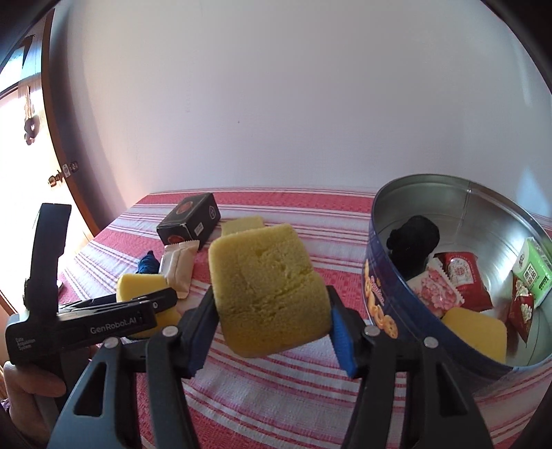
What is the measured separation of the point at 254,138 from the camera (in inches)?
14.43

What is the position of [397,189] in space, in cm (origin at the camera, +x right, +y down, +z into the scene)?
(14.9, -5.5, 21.1)

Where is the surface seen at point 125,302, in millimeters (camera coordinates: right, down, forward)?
(-103, 47, 119)

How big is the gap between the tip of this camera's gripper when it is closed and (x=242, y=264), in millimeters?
38

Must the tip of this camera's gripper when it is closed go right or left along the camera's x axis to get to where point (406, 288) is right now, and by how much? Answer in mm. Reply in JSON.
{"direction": "right", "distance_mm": 75}

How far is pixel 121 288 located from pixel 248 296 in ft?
0.476

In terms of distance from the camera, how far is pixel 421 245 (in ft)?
0.537

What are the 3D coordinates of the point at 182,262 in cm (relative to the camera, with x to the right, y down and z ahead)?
(-10.1, 3.0, 22.7)

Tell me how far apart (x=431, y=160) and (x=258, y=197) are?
0.323 metres

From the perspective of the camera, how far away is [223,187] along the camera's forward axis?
45.6 centimetres

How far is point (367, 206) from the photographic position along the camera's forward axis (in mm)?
297

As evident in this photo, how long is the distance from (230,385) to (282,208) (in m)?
0.262

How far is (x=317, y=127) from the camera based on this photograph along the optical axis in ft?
1.034

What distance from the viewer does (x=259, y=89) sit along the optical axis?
0.988 feet

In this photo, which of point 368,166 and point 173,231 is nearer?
point 173,231

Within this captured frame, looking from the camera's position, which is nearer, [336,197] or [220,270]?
[220,270]

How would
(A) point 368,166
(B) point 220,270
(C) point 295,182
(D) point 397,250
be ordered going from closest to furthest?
(B) point 220,270 < (D) point 397,250 < (A) point 368,166 < (C) point 295,182

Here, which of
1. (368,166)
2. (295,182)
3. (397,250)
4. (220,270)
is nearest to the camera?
(220,270)

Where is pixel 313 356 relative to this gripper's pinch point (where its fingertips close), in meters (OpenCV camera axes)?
(0.032, 0.055, 0.011)

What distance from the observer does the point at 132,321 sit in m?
0.110

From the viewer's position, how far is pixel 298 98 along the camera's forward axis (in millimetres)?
293

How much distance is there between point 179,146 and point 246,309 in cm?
46.4

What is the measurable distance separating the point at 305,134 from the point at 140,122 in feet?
1.405

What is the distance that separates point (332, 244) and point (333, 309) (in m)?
0.157

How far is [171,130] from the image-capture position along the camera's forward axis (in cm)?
40.9

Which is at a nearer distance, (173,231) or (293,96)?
(173,231)

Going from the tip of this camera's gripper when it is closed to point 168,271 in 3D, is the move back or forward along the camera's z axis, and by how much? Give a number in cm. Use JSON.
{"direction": "forward", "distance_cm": 9.0}
